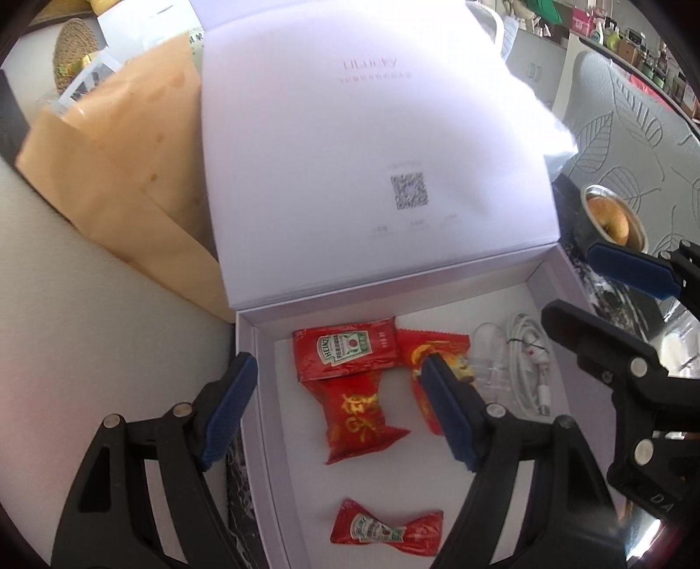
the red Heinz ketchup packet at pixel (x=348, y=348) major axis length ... 3 inches
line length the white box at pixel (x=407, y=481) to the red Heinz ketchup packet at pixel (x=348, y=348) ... 4 inches
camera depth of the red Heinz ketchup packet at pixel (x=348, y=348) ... 7 inches
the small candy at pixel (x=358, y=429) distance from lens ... 5 inches
